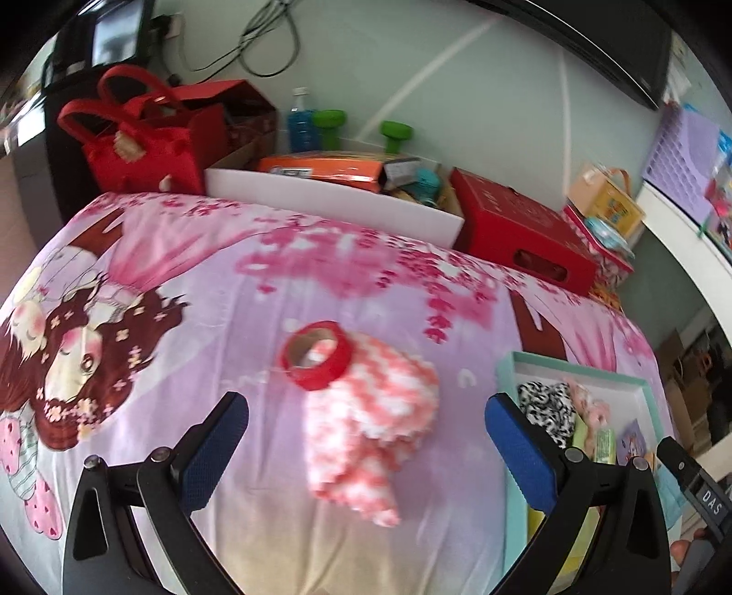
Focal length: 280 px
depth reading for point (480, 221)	421 millimeters
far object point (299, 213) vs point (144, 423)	point (299, 213)
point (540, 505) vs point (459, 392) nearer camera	point (540, 505)
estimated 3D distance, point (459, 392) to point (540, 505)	172 millimeters
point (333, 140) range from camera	532 millimeters
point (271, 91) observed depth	474 millimeters
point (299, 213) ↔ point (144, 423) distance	318 millimeters
